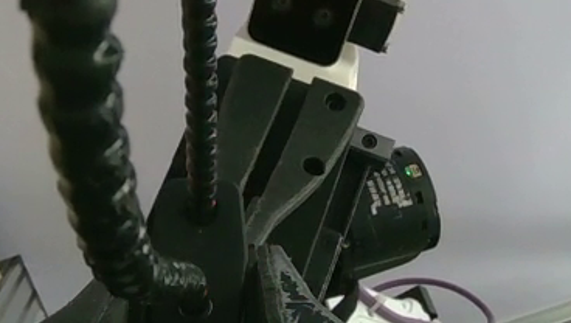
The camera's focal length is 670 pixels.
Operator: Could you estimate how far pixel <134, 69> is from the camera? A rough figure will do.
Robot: 72 cm
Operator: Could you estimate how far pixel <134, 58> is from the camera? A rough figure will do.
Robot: 71 cm
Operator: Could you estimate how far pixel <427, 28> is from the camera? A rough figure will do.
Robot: 74 cm
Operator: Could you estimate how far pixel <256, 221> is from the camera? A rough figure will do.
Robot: 20 cm
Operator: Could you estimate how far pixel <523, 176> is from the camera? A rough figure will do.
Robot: 80 cm
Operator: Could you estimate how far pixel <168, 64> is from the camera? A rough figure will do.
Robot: 72 cm
